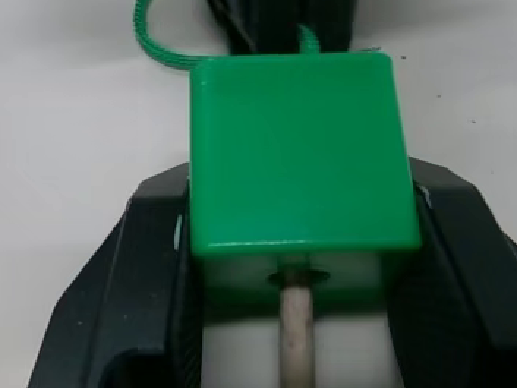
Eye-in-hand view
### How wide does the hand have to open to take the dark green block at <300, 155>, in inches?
1.1 inches

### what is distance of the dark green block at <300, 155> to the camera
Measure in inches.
3.0 inches

